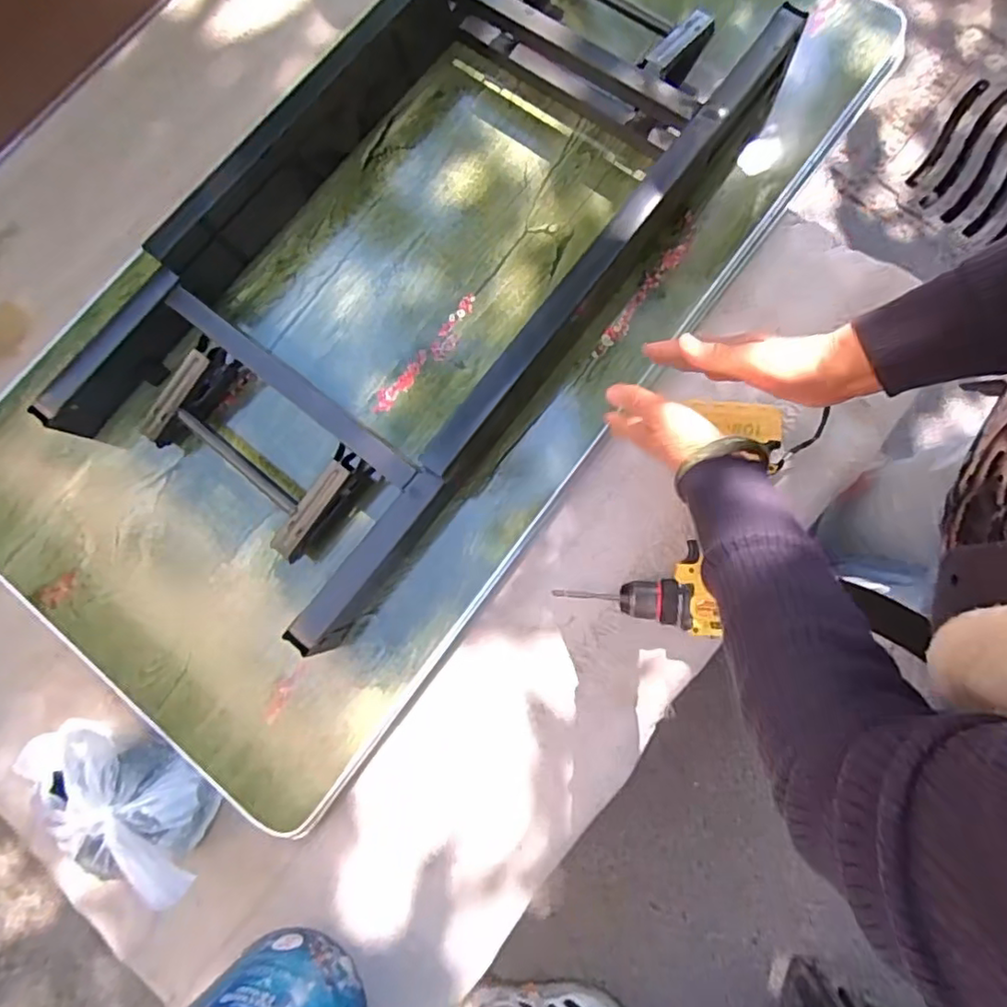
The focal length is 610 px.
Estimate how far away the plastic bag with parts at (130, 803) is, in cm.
60.4
